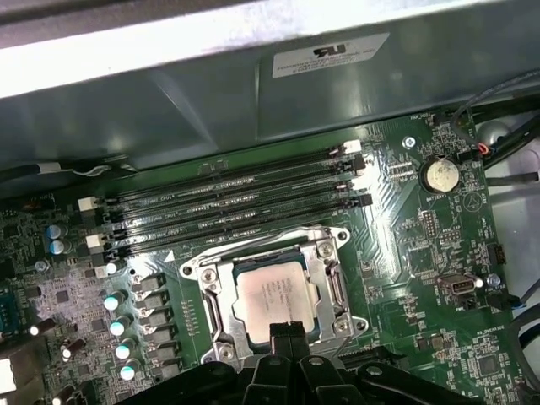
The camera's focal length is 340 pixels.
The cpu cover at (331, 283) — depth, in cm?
Close to 19.5 cm.
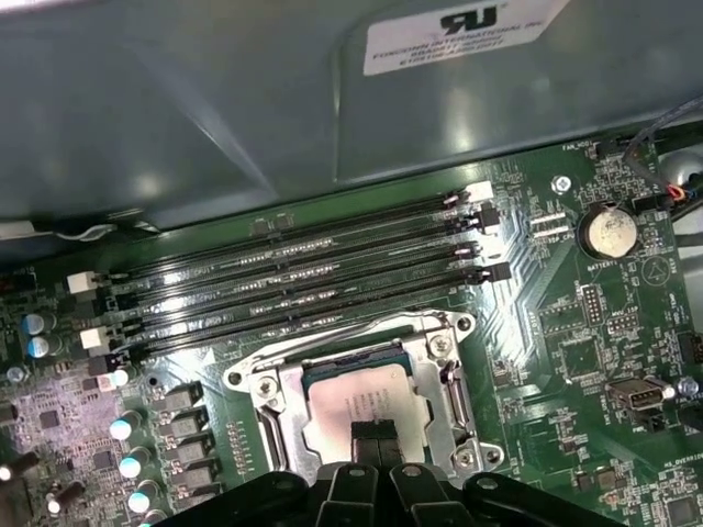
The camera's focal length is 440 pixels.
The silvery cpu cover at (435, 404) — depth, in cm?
Close to 16.9 cm.
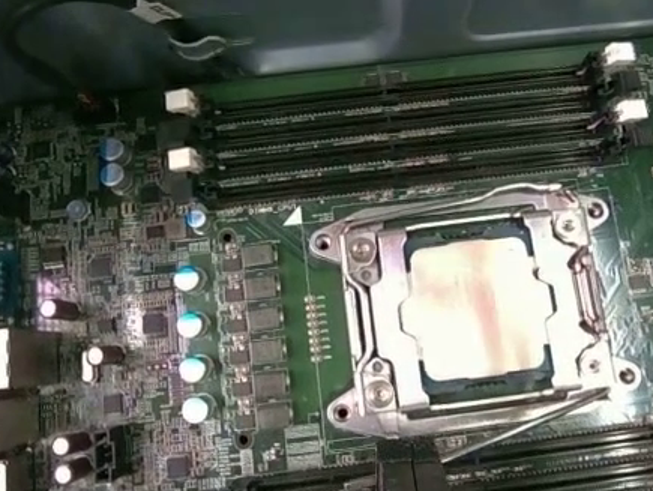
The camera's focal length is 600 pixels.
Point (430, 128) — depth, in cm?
Close to 20.7 cm.
